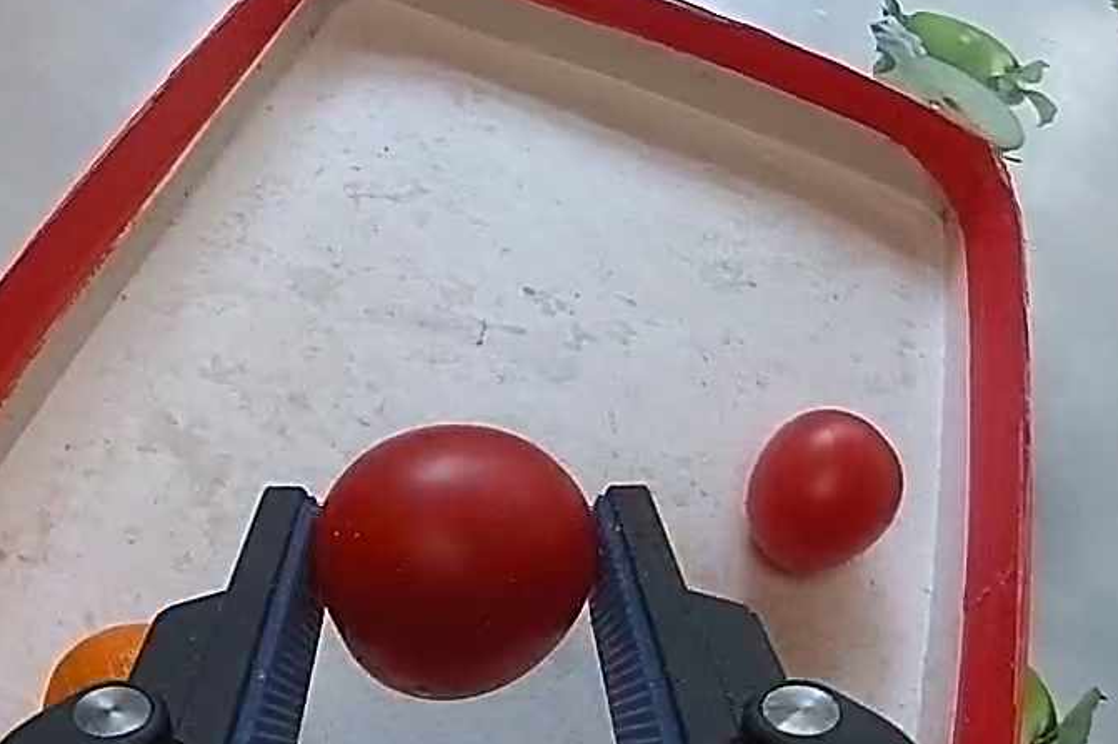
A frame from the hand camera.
[request] width of the red tomato at <452, 560>? Report lengths in inches. Just the number.
[reply] 1.2
[request] What depth does the camera see the red tomato at <452, 560> at? Report lengths in inches. Just the number.
[reply] 4.1
